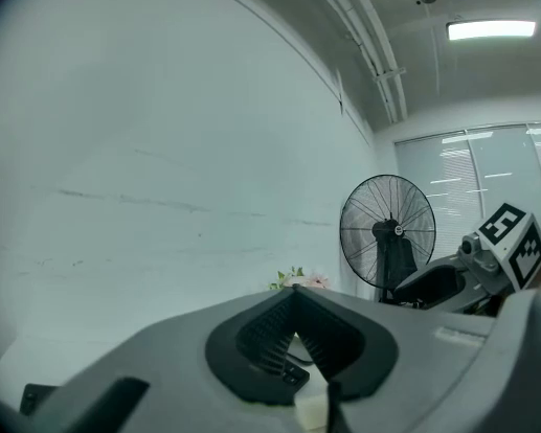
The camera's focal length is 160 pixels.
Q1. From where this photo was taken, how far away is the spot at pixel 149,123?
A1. roughly 29.4cm

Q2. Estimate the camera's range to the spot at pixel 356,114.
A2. roughly 143.4cm

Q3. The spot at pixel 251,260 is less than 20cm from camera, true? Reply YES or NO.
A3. NO

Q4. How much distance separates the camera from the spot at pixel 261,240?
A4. roughly 49.8cm

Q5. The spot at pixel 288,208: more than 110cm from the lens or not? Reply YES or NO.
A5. NO

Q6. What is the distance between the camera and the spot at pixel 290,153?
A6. roughly 61.7cm

